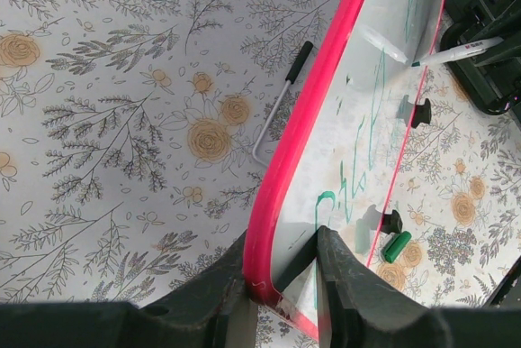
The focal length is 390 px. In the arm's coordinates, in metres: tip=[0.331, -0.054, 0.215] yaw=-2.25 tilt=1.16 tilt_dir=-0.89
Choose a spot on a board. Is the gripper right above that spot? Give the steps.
Board: pixel (331, 172)
Going straight down, the gripper lands at: (292, 238)
Gap right in the image ≈ 0.007 m
Gap up in the image ≈ 0.022 m
Image right, in the arm's axes = (cos(yaw), sin(yaw)) = (cos(-2.25), sin(-2.25)) = (-0.628, -0.778)
Image up, in the arm's axes = (-sin(yaw), cos(yaw)) = (0.778, -0.628)
Move = gap right × image right + gap up × image up = 0.007 × (-0.628, -0.778) + 0.022 × (0.778, -0.628) = (0.013, -0.019) m
Goal = tip + move = (0.331, -0.054) + (0.013, -0.019) = (0.344, -0.073) m
Distance to move = √(0.013² + (-0.019)²) = 0.023 m
Lined up (within 0.02 m)? 0.023 ≥ 0.02, so no
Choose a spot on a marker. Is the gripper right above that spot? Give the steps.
Marker: pixel (471, 50)
Going straight down, the gripper lands at: (292, 238)
Gap right in the image ≈ 0.180 m
Gap up in the image ≈ 0.164 m
Image right, in the arm's axes = (cos(yaw), sin(yaw)) = (cos(-2.25), sin(-2.25)) = (-0.628, -0.778)
Image up, in the arm's axes = (-sin(yaw), cos(yaw)) = (0.778, -0.628)
Move = gap right × image right + gap up × image up = 0.180 × (-0.628, -0.778) + 0.164 × (0.778, -0.628) = (0.015, -0.243) m
Goal = tip + move = (0.331, -0.054) + (0.015, -0.243) = (0.346, -0.297) m
Distance to move = √(0.015² + (-0.243)²) = 0.243 m
Lined up (within 0.02 m)? 0.243 ≥ 0.02, so no
